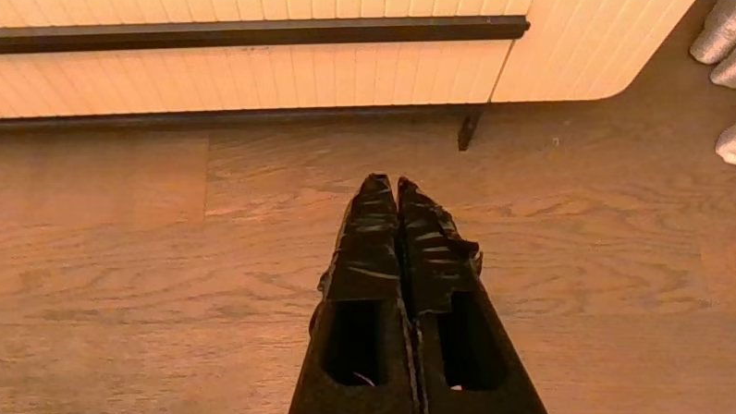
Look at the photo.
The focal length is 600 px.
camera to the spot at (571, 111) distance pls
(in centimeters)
83.0 centimeters
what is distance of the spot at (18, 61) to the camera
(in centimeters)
56.9 centimeters
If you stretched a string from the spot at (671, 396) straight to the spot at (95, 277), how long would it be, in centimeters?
69.9 centimeters
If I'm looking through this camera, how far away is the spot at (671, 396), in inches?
26.9 inches
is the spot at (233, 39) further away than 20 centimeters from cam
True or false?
True
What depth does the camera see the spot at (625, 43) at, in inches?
23.4 inches
